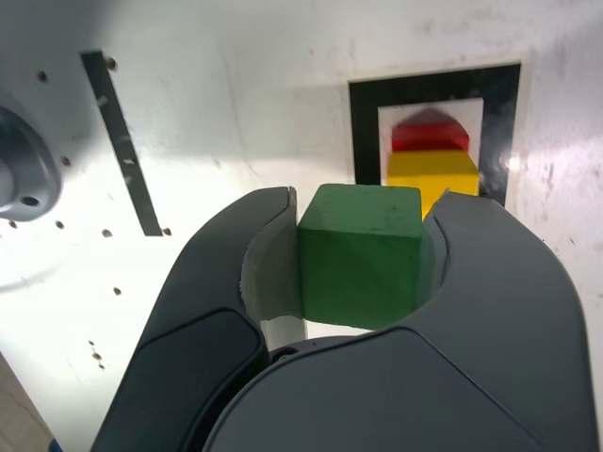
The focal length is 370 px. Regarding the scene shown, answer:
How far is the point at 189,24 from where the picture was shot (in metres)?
0.236

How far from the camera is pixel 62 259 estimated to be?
14.37 inches

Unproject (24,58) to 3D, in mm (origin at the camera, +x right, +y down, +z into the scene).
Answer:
(-208, -127, 276)

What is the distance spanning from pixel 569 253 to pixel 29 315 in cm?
53.1

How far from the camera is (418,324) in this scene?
0.063 metres

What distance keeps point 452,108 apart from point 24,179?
33.3 cm

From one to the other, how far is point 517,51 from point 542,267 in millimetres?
182

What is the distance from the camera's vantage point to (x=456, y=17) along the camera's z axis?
0.659 feet

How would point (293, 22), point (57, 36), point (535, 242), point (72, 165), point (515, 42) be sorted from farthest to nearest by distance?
1. point (72, 165)
2. point (57, 36)
3. point (293, 22)
4. point (515, 42)
5. point (535, 242)

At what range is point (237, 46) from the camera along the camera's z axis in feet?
0.771

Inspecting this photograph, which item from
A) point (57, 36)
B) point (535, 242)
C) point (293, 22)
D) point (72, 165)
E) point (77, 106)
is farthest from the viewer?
point (72, 165)

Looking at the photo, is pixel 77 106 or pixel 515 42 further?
pixel 77 106

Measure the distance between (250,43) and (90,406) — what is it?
494 millimetres

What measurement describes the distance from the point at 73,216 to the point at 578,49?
0.393m

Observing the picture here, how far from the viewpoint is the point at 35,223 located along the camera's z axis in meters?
0.352

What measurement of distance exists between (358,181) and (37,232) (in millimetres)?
316

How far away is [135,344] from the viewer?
0.397 meters

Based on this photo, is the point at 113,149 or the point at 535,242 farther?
the point at 113,149

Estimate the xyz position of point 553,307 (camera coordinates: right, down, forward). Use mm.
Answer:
(44, 14, 63)

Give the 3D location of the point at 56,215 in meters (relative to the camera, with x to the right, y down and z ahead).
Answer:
(-0.226, -0.011, 0.340)

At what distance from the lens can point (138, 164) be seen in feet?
0.960

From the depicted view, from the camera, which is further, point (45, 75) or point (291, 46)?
point (45, 75)

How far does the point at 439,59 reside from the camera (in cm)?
21.2
